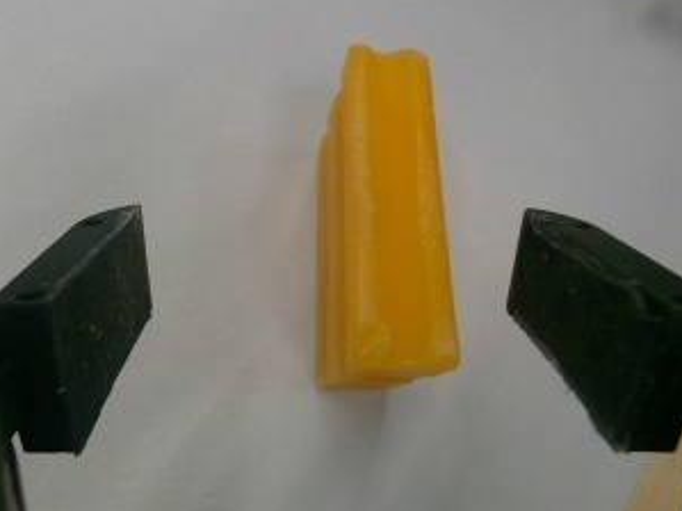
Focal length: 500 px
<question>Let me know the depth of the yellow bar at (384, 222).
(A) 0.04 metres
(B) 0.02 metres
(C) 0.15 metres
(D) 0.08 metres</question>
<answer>C</answer>
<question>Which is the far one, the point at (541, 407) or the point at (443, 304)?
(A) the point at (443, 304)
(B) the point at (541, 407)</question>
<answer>B</answer>
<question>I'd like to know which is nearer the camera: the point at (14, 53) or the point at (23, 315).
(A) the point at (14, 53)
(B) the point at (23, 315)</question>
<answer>B</answer>
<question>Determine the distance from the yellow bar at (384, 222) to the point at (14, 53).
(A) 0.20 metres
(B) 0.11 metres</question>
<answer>A</answer>
